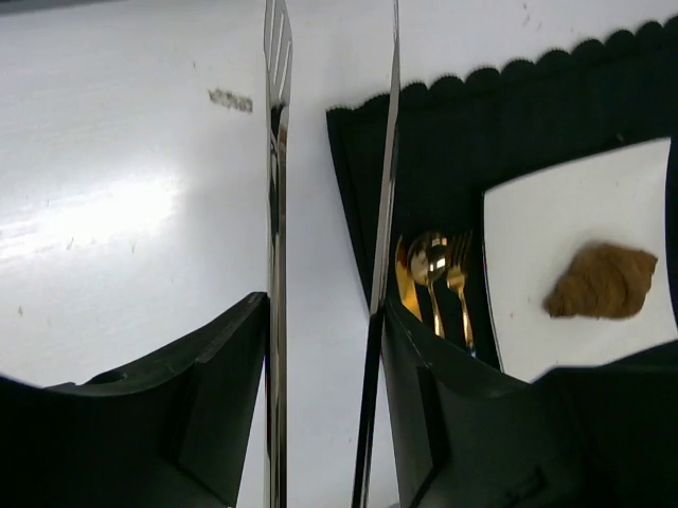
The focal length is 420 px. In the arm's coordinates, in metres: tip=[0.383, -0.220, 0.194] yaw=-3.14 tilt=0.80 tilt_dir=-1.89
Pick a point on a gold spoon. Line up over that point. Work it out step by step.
Gold spoon: at (427, 256)
Where the gripper would land: (260, 250)
Error right in the image ≈ 0.127 m
Error up in the image ≈ -0.005 m
Image right, in the arm's axes = (cos(yaw), sin(yaw)) = (cos(-3.14), sin(-3.14)) = (-1.000, -0.002)
Image up, in the arm's axes = (-sin(yaw), cos(yaw)) = (0.002, -1.000)
Move = error right × image right + error up × image up = 0.127 × (-1.000, -0.002) + (-0.005) × (0.002, -1.000) = (-0.127, 0.005) m
New position = tip + move = (0.383, -0.220) + (-0.127, 0.005) = (0.256, -0.215) m
Distance to move = √((-0.127)² + 0.005²) = 0.127 m
Lined up already (within 0.02 m)? 0.127 ≥ 0.02, so no
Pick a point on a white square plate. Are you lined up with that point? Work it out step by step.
White square plate: at (545, 214)
Where the gripper would land: (260, 250)
Error right in the image ≈ 0.248 m
Error up in the image ≈ 0.029 m
Image right, in the arm's axes = (cos(yaw), sin(yaw)) = (cos(-3.14), sin(-3.14)) = (-1.000, -0.002)
Image up, in the arm's axes = (-sin(yaw), cos(yaw)) = (0.002, -1.000)
Move = error right × image right + error up × image up = 0.248 × (-1.000, -0.002) + 0.029 × (0.002, -1.000) = (-0.248, -0.029) m
New position = tip + move = (0.383, -0.220) + (-0.248, -0.029) = (0.135, -0.249) m
Distance to move = √((-0.248)² + (-0.029)²) = 0.250 m
Lined up (within 0.02 m)? 0.250 ≥ 0.02, so no
